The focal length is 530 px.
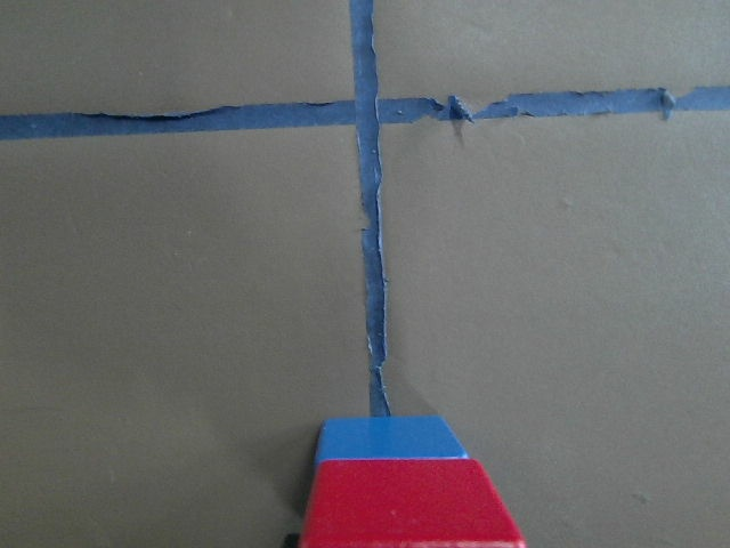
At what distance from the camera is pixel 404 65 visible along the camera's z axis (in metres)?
0.220

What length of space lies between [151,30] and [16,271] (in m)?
0.112

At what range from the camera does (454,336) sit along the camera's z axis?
220 millimetres

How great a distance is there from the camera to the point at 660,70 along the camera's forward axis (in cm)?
22.3

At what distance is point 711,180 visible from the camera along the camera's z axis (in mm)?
224

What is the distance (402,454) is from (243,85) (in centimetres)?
15.7

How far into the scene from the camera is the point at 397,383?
0.219 m

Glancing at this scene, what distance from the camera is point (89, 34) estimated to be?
0.216 metres

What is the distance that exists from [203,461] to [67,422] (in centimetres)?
5.7

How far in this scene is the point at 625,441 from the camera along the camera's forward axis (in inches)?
8.75

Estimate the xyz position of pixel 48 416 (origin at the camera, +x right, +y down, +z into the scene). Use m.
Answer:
(-0.129, 0.057, 0.215)

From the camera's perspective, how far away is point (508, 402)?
0.724 ft

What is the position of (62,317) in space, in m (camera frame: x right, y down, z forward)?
(-0.123, 0.017, 0.215)

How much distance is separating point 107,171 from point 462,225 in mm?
147

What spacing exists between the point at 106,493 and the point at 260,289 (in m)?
0.104

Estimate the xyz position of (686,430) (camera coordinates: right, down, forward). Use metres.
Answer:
(0.135, 0.065, 0.223)

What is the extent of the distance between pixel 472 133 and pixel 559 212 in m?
0.049

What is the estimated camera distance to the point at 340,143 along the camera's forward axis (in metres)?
0.219
